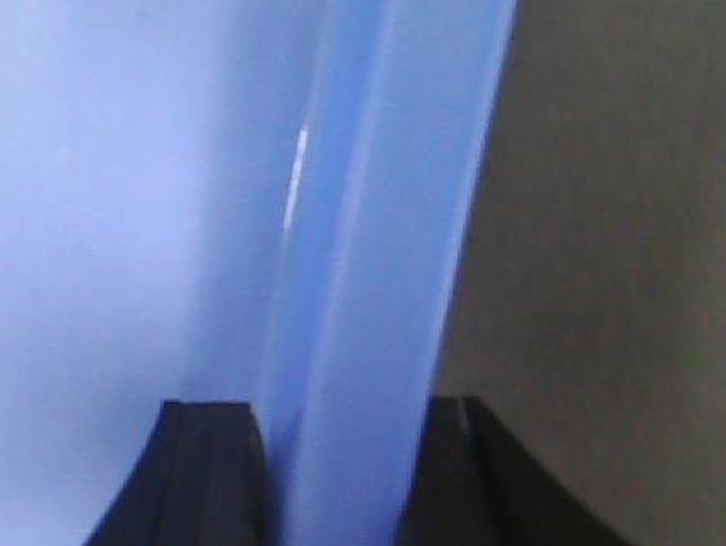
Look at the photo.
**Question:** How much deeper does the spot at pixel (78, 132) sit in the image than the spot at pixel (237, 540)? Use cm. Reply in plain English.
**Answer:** Approximately 5.4 cm.

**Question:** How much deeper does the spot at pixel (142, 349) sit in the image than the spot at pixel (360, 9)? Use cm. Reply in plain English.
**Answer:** Approximately 2.4 cm.

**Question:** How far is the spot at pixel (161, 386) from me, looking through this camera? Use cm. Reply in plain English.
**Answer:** About 15.6 cm from the camera.

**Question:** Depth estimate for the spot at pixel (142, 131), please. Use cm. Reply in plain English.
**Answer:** Looks like 14.0 cm.

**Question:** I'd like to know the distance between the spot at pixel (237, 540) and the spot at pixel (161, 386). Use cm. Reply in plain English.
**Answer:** Close to 7.9 cm.

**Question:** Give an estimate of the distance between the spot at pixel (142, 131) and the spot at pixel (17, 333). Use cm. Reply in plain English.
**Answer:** 4.1 cm or so.

